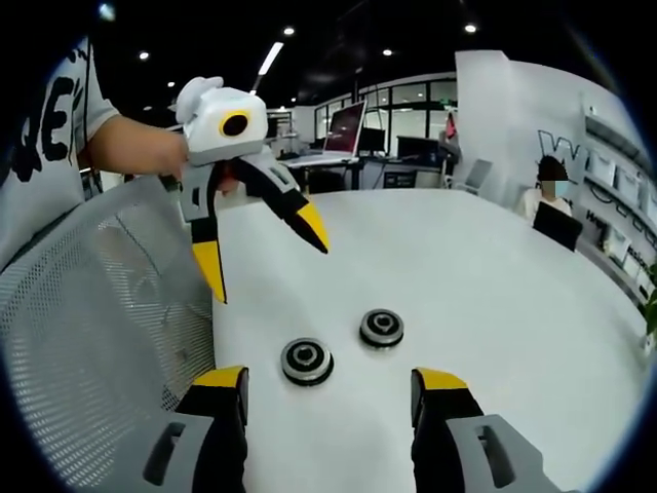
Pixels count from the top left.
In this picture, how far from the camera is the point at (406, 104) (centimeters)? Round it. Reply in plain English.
The distance from the camera to the point at (406, 104) is 284 centimeters.
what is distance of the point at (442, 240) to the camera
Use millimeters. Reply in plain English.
The distance from the camera to the point at (442, 240) is 414 millimeters.
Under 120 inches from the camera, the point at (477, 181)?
yes
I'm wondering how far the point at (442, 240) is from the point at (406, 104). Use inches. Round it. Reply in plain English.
The straight-line distance between the point at (406, 104) and the point at (442, 240) is 148 inches.
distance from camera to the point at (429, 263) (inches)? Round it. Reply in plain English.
From the lens, the point at (429, 263) is about 13 inches away.
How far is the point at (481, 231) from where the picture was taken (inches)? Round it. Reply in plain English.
In camera coordinates, the point at (481, 231) has a depth of 19 inches.
